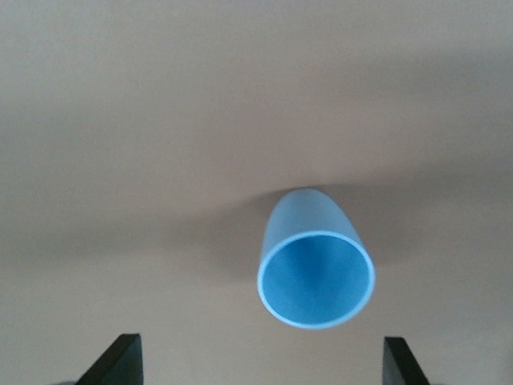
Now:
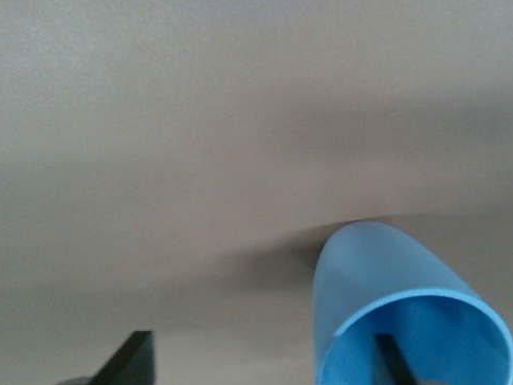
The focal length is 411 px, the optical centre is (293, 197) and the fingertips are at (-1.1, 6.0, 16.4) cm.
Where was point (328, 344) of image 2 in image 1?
[262, 266]
